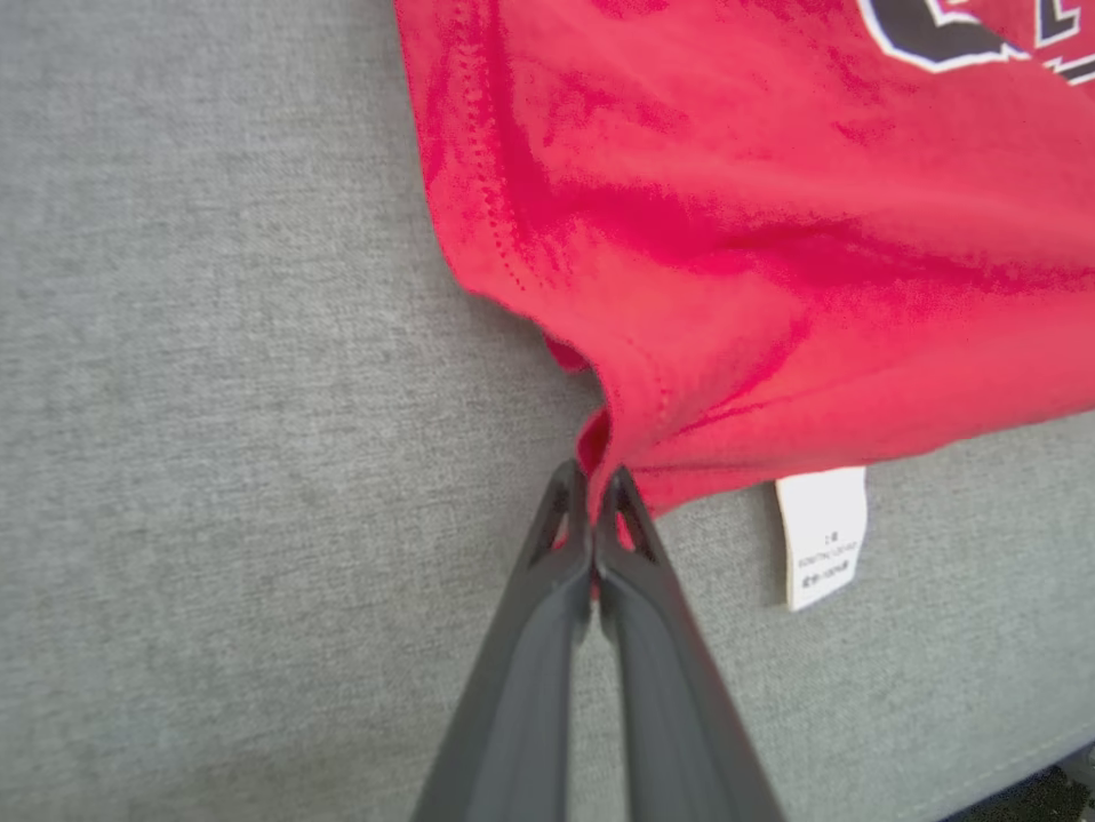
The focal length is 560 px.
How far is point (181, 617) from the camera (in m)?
0.099
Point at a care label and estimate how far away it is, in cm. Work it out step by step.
Location: (821, 535)
Edges: (819, 472), (832, 593)
Size in the image = √((832 - 819)² + (593 - 472)²) = 122 px
True size ≈ 2.9 cm
Depth = focal length · true size / size in the image = 560 · 2.9 / 122 = 13.3 cm
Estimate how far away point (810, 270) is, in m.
0.142
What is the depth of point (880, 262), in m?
0.144
